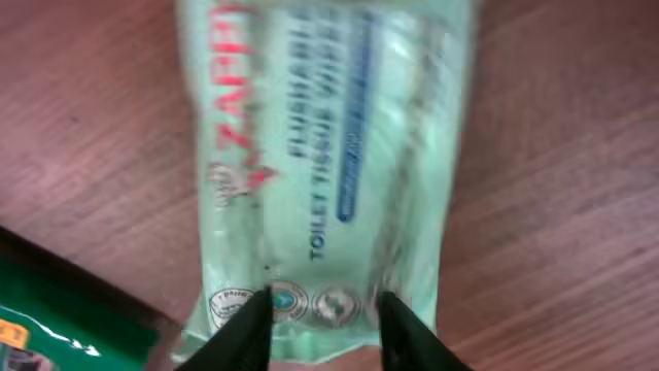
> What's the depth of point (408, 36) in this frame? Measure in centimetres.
9.7 centimetres
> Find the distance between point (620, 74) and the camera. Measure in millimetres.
106 millimetres
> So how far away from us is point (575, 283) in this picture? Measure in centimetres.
12.0 centimetres
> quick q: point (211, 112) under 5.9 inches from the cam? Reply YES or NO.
YES
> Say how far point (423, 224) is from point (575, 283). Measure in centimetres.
6.3 centimetres
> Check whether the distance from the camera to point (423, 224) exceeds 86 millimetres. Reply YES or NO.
YES
